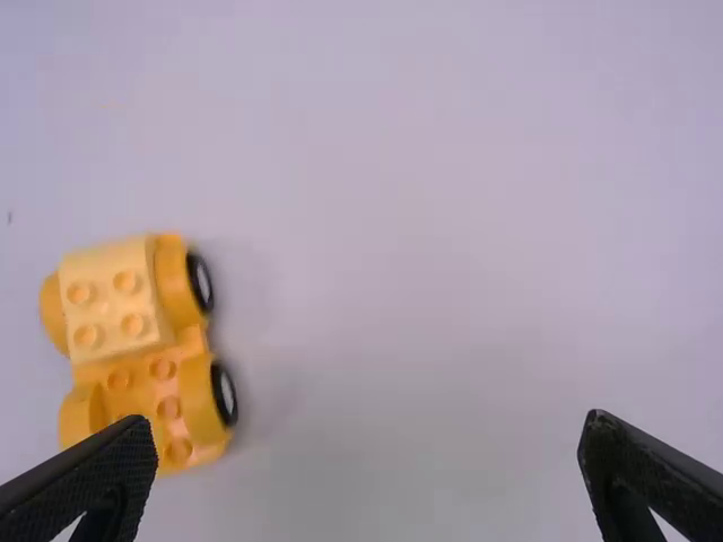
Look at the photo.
Looking at the image, is the paler yellow roof block located at (113, 299) situated on the gripper's left or right?
1) right
2) left
2
would 50 mm of forward travel leave the gripper short of the paler yellow roof block located at (113, 299)
1) Yes
2) No
1
